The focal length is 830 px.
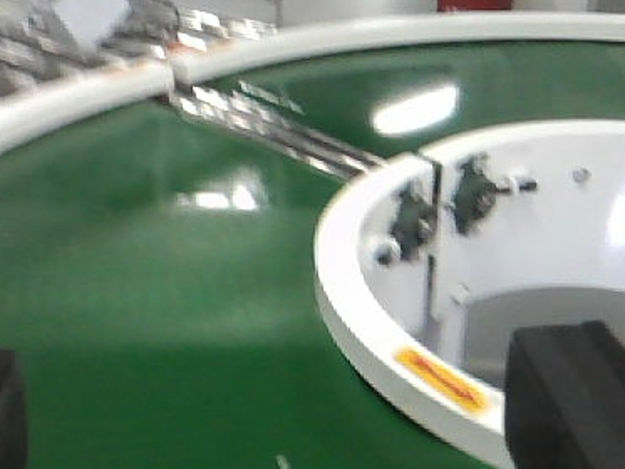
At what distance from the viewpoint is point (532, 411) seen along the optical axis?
0.116 metres

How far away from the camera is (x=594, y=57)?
1.409 meters

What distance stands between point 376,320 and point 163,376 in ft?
0.606

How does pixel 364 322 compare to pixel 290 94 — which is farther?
pixel 290 94

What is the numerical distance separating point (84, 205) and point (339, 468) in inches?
19.74

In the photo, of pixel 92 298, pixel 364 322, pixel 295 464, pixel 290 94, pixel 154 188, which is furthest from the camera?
pixel 290 94

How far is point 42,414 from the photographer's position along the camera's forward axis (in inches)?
25.98

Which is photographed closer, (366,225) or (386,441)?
(386,441)

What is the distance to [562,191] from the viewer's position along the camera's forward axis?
3.530 feet

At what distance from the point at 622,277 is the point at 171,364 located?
0.667 m

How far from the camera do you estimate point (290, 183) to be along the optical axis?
101.3cm

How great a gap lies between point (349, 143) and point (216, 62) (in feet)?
1.132

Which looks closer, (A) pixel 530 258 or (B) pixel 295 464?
(B) pixel 295 464

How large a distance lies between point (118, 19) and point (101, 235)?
36.44 inches

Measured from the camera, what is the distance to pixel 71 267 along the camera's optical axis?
0.850 metres

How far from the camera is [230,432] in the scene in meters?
0.640

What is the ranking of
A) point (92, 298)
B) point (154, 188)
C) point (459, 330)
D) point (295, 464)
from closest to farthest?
point (295, 464) → point (92, 298) → point (154, 188) → point (459, 330)

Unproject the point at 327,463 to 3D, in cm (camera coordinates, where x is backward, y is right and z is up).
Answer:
(-61.4, 1.0, -16.6)

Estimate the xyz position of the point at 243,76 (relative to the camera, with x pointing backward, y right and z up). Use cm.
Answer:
(-135.3, -11.5, 26.3)

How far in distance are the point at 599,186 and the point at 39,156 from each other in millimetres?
730

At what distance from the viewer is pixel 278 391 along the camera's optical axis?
68.0 cm

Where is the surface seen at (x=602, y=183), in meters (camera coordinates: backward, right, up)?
(-1.071, 0.366, 0.066)

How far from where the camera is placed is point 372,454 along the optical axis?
24.42 inches
